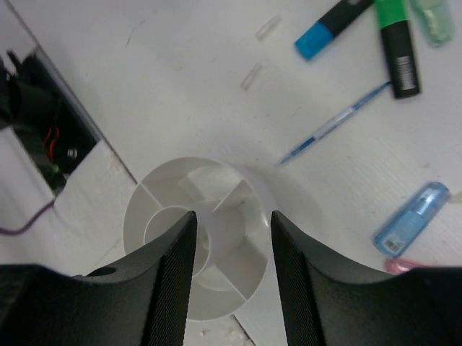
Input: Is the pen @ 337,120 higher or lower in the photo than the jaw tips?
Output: higher
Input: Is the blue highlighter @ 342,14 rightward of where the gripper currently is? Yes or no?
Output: yes
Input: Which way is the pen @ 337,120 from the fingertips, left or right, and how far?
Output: right 10.9 centimeters
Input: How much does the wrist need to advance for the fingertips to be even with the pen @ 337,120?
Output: roughly 15.9 centimeters
